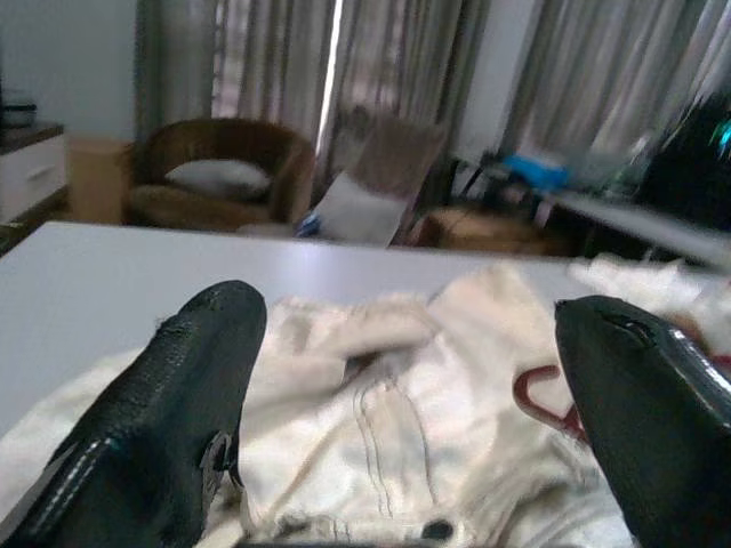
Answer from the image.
[request] Based on this photo, what's the distance between the cloth located at [388, 412] and pixel [260, 321]? (Unit: mm)
[reply] 253
[request] Compute the depth of the cloth located at [388, 412] in camera coordinates. (Unit: mm)
[reply] 333
[request] Need depth of pixel [627, 464] from the camera. (Unit: mm)
[reply] 76
[request] I need the actual distance from pixel [431, 507] to pixel [618, 309], not the on-screen one. (Unit: mm)
[reply] 228
[request] Pixel [457, 301] — depth? (Unit: mm)
[reply] 556
[request] Depth comparison between pixel [618, 309] and pixel [431, 507]: which is farther?
[reply] pixel [431, 507]
